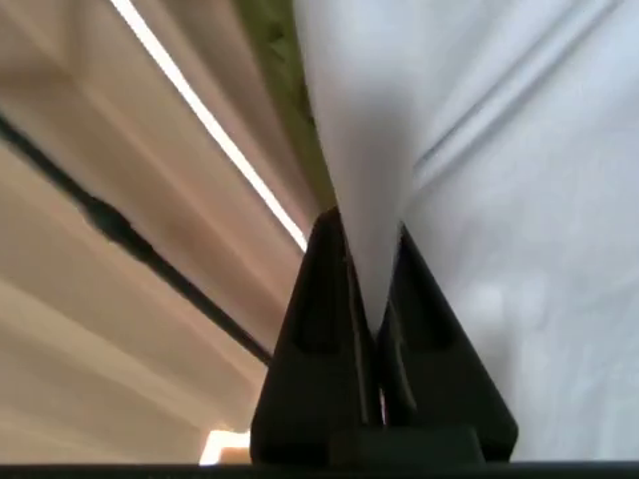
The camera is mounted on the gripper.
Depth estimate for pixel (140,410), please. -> 102.2 centimeters
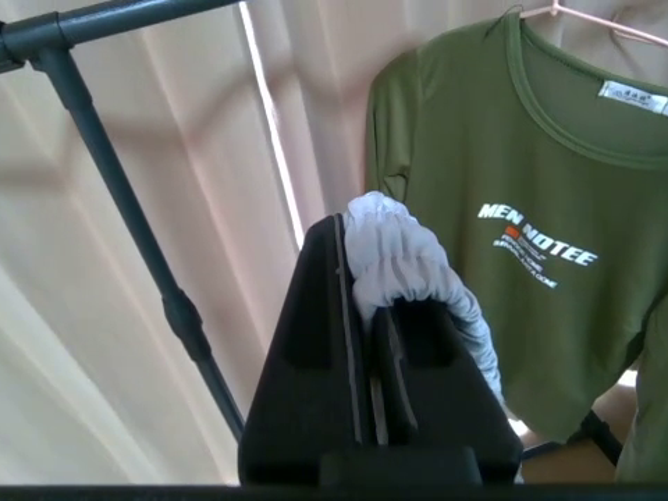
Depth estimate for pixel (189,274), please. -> 74.6 centimeters
